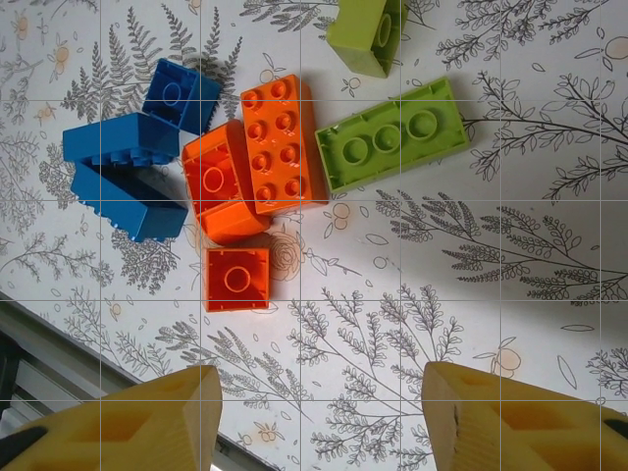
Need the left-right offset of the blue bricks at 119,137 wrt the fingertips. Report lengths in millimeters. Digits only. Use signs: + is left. 110
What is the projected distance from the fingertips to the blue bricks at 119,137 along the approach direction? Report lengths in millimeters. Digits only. 147
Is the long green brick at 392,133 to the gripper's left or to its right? right
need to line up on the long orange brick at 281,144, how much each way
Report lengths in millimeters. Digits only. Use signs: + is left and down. 17, -33
